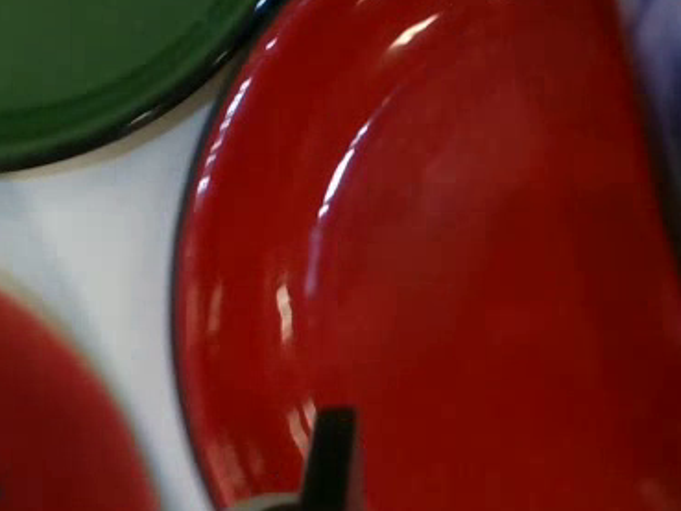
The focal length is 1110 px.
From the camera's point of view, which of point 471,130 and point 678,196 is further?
point 471,130

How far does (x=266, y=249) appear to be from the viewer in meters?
0.332

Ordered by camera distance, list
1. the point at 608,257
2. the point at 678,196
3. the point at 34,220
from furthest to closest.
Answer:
the point at 34,220
the point at 608,257
the point at 678,196

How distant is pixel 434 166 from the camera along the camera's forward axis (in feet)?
1.095

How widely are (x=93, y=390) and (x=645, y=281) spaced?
0.169 metres

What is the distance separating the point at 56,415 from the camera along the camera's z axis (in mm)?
328

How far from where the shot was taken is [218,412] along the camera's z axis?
1.038 feet

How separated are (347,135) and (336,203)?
0.069 ft

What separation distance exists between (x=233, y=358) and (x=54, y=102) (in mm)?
105

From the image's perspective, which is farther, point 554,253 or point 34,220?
point 34,220

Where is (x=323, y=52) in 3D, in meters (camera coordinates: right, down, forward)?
(-0.005, -0.059, 0.324)

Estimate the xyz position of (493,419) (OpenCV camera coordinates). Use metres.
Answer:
(0.045, 0.048, 0.326)

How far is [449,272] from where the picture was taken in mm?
331

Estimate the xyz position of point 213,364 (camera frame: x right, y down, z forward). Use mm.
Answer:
(-36, 31, 318)

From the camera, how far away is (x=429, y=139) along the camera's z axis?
13.17 inches

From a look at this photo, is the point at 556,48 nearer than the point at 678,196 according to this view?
No

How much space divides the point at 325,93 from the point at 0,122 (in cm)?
10.3

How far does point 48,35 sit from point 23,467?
14.0cm

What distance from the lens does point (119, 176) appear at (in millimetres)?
361

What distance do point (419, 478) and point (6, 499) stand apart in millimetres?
114

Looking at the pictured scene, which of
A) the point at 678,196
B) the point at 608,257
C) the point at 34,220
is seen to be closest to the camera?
the point at 678,196

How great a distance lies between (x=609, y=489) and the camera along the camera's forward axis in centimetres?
31.7

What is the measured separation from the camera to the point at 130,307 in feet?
1.171
